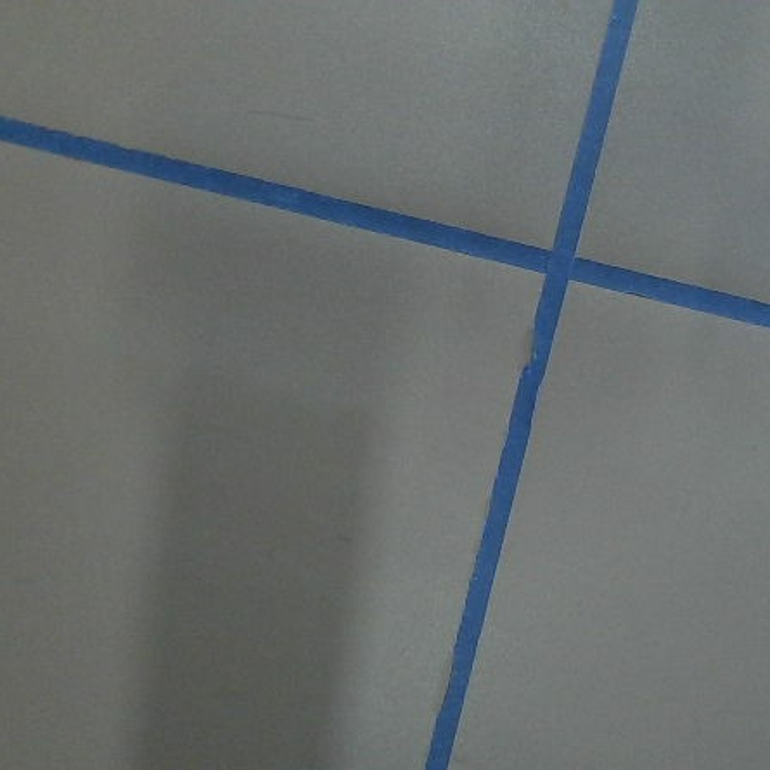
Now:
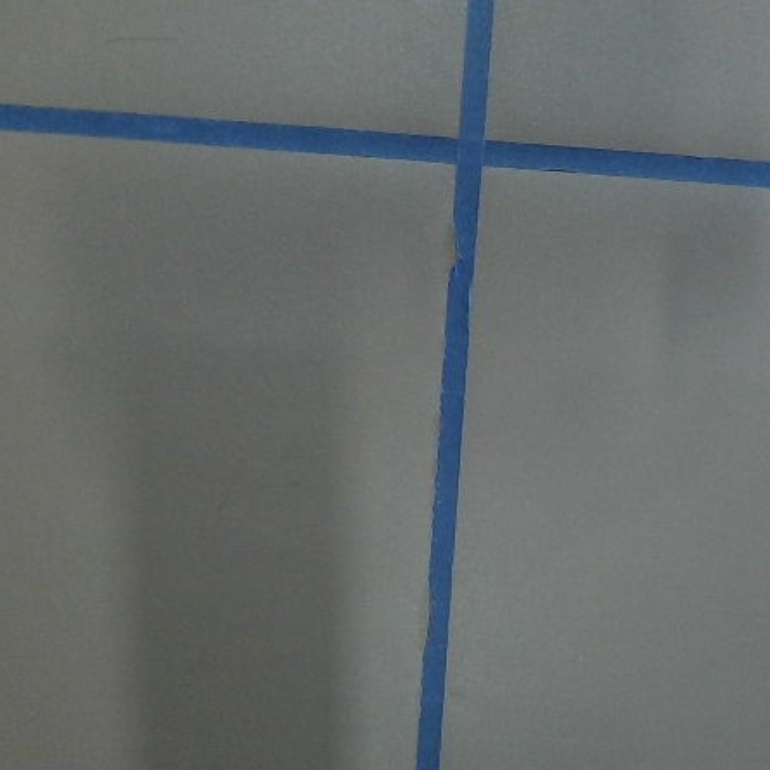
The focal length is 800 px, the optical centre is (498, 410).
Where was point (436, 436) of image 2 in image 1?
[484, 517]
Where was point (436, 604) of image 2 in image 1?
[457, 673]
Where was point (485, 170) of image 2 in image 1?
[571, 283]
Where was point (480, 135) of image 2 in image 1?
[571, 252]
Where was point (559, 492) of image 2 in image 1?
[589, 587]
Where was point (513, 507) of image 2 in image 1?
[543, 594]
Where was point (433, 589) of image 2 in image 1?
[456, 658]
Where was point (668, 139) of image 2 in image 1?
[741, 283]
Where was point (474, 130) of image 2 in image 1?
[567, 246]
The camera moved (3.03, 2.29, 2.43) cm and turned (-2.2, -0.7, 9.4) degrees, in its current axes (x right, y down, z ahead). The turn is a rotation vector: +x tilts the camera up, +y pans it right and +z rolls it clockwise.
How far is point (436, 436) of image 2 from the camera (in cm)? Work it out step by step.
Same point in image 1: (484, 517)
Lens distortion: small
Corrected for the turn = (484, 517) rotated by (2.2, 0.7, -9.4) degrees = (509, 486)
Shift in x = 509 - 436 = 73 px
Pixels from centre = 509 - 498 = 11 px
Depth = (focal length * move right - pixels from centre * move ahead) / shift = (800 * 3.03 - 11 * 2.43) / 73 = (2424 - 26.73) / 73 = 2397.27 / 73 = 32.8 cm
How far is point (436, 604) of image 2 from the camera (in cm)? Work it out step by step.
Same point in image 1: (457, 673)
Lens distortion: small
Corrected for the turn = (457, 673) rotated by (2.2, 0.7, -9.4) degrees = (508, 642)
Shift in x = 508 - 436 = 72 px
Pixels from centre = 508 - 498 = 10 px
Depth = (focal length * move right - pixels from centre * move ahead) / shift = (800 * 3.03 - 10 * 2.43) / 72 = (2424 - 24.3) / 72 = 2399.7 / 72 = 33.3 cm
